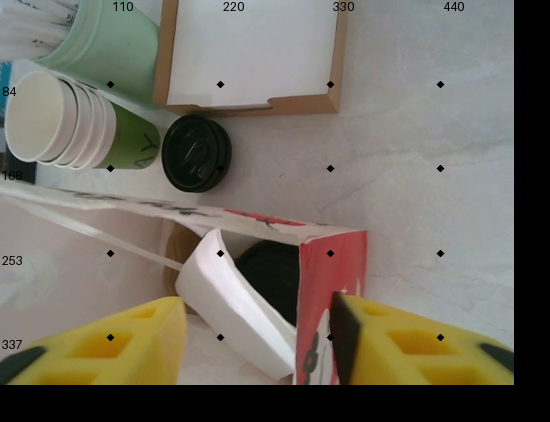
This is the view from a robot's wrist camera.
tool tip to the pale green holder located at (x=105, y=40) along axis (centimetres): 27.8
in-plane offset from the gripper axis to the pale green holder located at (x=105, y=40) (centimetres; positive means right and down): -15.0, -7.2
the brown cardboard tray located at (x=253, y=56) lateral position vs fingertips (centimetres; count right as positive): -0.3
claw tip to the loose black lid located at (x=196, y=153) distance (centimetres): 30.7
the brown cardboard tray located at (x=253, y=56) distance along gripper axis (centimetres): 28.9
